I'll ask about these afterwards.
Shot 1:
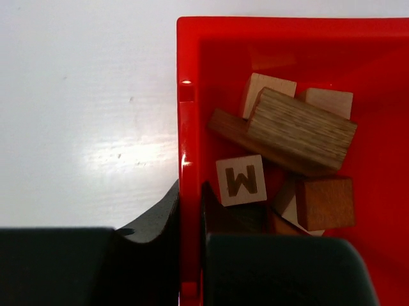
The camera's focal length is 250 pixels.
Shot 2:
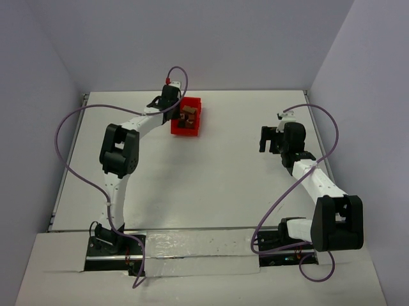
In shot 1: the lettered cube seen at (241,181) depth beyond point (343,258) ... 12.8 cm
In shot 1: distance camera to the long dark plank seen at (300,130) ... 14.8 cm
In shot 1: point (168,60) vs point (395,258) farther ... point (168,60)
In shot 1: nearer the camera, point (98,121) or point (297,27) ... point (297,27)
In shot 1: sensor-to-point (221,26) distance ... 11.4 cm
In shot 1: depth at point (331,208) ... 14.8 cm
